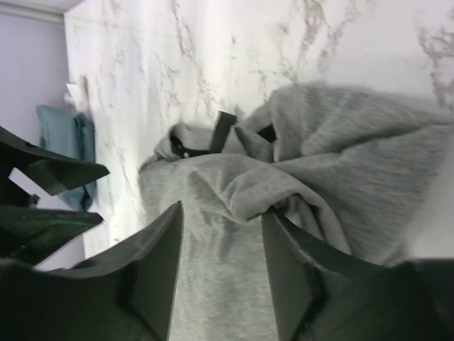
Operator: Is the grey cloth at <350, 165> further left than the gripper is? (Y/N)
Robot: N
